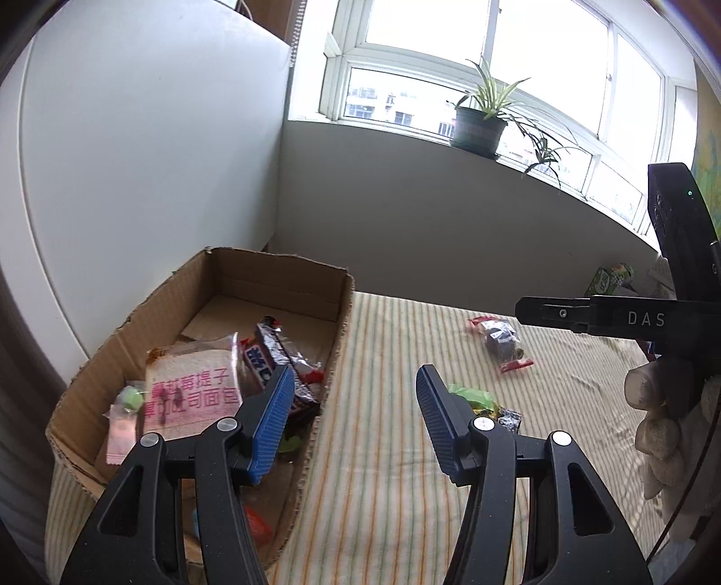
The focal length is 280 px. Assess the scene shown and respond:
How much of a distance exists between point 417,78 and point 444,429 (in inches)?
58.87

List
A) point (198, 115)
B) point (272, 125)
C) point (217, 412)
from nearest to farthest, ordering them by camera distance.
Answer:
point (217, 412) → point (198, 115) → point (272, 125)

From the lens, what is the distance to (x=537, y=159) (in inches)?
17.63

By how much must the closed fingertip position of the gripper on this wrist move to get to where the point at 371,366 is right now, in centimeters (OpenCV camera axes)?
(1.6, 2.9, 12.9)

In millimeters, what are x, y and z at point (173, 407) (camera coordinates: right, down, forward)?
(-120, 72, 145)

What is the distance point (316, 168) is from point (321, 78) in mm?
777

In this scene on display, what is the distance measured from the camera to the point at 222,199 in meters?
0.404

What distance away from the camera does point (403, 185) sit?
0.652 meters

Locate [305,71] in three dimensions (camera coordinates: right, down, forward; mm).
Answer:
(-136, -622, 559)

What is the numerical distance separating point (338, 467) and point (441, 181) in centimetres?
66.8

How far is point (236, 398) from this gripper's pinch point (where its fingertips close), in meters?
0.085

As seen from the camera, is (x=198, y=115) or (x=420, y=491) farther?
(x=198, y=115)

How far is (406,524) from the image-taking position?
5.56 inches

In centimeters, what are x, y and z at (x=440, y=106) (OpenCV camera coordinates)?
(43.6, -97.7, 111.2)

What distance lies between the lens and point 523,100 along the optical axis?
3.171 feet

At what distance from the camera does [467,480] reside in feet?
0.203

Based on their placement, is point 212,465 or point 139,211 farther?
point 139,211

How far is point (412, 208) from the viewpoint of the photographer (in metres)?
0.685

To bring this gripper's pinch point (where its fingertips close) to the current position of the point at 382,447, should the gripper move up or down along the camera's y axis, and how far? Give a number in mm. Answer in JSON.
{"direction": "down", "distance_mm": 80}

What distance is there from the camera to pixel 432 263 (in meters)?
0.772

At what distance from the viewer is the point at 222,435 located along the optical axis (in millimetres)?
69

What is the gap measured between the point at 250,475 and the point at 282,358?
0.111 meters

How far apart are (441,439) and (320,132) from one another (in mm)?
690

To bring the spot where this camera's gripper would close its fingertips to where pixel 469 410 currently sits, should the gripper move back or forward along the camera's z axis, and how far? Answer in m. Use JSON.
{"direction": "back", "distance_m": 0.048}

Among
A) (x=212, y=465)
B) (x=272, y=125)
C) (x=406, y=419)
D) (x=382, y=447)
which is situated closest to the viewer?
(x=212, y=465)

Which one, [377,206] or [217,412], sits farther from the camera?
[377,206]

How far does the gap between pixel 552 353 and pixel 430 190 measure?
0.502 metres
